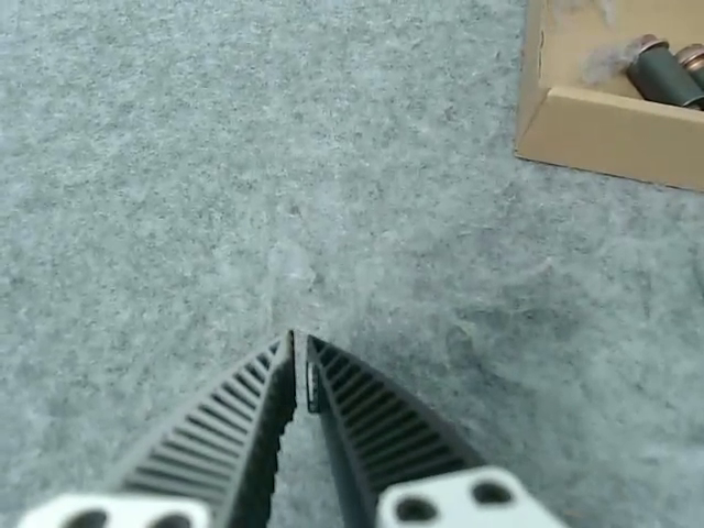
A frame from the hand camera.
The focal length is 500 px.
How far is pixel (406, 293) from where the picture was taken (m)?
0.203
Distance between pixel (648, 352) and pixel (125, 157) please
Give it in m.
0.238
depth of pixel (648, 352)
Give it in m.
0.191
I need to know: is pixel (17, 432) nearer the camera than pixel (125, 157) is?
Yes
